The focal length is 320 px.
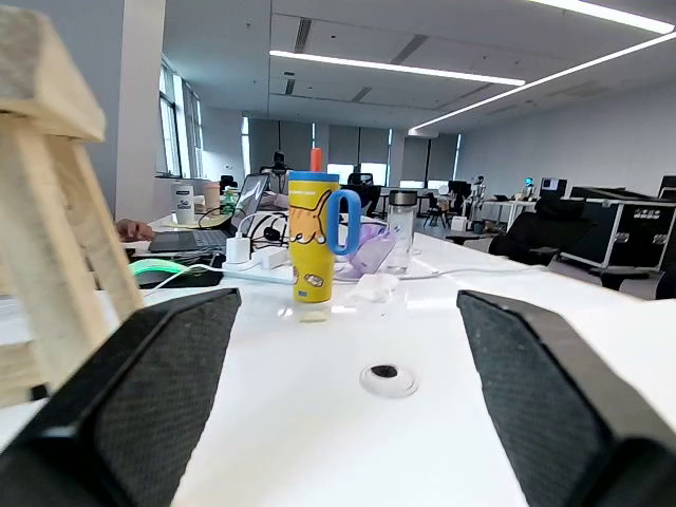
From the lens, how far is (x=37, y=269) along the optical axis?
4.14 inches

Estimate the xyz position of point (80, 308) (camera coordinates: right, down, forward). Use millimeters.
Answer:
(-90, 11, 109)

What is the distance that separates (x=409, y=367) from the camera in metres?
0.350

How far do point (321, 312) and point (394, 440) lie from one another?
272 mm

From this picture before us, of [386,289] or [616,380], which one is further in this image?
[386,289]

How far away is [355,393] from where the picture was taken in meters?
0.303

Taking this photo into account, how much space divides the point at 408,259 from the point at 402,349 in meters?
0.398

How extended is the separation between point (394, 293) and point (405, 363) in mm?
261

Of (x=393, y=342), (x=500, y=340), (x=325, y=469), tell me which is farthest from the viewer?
(x=393, y=342)

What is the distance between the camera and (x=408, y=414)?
0.276m

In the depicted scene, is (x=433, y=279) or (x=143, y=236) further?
(x=143, y=236)

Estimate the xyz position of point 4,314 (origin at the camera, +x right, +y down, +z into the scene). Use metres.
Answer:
(-0.477, 0.053, 0.441)

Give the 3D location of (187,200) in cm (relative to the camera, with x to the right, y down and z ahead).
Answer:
(-68.8, -33.1, 139.7)

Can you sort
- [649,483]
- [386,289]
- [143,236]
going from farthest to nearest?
[143,236], [386,289], [649,483]

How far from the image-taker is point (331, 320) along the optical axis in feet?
1.533

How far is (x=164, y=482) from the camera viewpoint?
0.063 m

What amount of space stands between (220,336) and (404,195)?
0.670 m

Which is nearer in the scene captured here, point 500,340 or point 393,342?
point 500,340

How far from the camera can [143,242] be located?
0.952m

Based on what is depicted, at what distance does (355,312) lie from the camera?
1.651 ft

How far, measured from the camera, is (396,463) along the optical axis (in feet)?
0.744

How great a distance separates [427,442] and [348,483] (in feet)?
0.236

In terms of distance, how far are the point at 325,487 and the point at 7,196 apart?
0.708 feet
